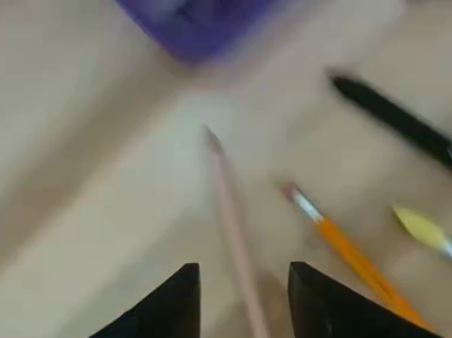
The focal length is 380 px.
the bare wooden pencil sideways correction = Left by 0.6 centimetres.
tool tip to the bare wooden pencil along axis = 8.4 centimetres.
